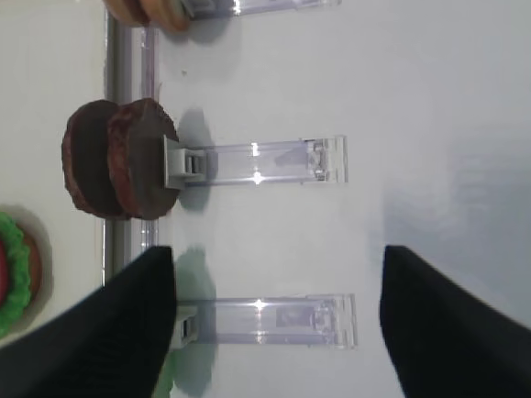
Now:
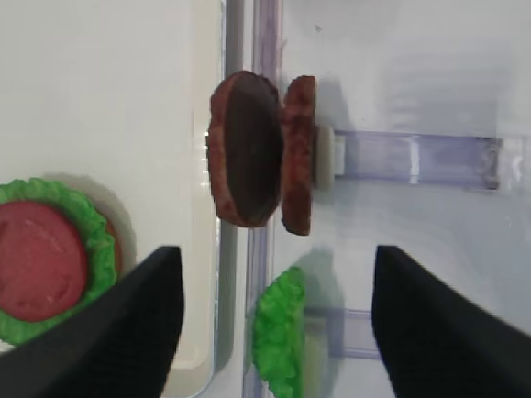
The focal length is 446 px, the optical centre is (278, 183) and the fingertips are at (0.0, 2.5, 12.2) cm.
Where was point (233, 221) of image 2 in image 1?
[85, 207]
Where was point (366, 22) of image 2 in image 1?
[219, 65]
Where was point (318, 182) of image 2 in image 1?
[164, 181]
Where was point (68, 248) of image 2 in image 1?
out of view
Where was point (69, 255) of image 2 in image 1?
out of view
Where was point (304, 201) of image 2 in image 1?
[127, 183]
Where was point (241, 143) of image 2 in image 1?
[91, 150]
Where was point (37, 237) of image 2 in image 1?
out of view
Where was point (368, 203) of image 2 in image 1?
[228, 204]
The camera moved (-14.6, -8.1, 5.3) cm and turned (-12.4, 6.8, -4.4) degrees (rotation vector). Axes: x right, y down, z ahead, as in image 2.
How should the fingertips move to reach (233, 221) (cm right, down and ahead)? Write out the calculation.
Match in image 1: (85, 207)
Lens distortion: small
Without the rotation = (85, 207) rotated by (12.4, -6.8, 4.4) degrees = (17, 90)
Shift in x = 17 − 233 = -216 px
Pixels from centre = 17 − 278 = -261 px
Depth = (focal length × move right − pixels from centre × move ahead) ÷ shift = (446 × (-14.6) − (-261) × 5.3) ÷ (-216) = (-6511.6 − (-1383.3)) ÷ (-216) = -5128.3 ÷ (-216) = 23.7 cm
Right of the camera = (x − centre x) × depth ÷ focal length = (233 − 278) × 23.7 ÷ 446 = -2.4 cm
Down from the camera = (y − centre y) × depth ÷ focal length = (221 − 183) × 23.7 ÷ 446 = 2.0 cm
Offset = (right, down, depth) − fingertips = (-2.4, 2.0, 23.7) − (0.0, 2.5, 12.2) = (-2.4, -0.5, 11.5) cm
Is that point where the fingertips would close? no
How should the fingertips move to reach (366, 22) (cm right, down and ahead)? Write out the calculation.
Match in image 1: (219, 65)
Lens distortion: small
Without the rotation = (219, 65) rotated by (12.4, -6.8, 4.4) degrees = (170, -58)
Shift in x = 170 − 366 = -196 px
Pixels from centre = 170 − 278 = -108 px
Depth = (focal length × move right − pixels from centre × move ahead) ÷ shift = (446 × (-14.6) − (-108) × 5.3) ÷ (-196) = (-6511.6 − (-572.4)) ÷ (-196) = -5939.2 ÷ (-196) = 30.3 cm
Right of the camera ≈ 5.9 cm
Down from the camera ≈ -10.8 cm
Offset = (right, down, depth) − fingertips = (5.9, -10.8, 30.3) − (0.0, 2.5, 12.2) = (5.9, -13.3, 18.1) cm
Is that point where the fingertips would close? no
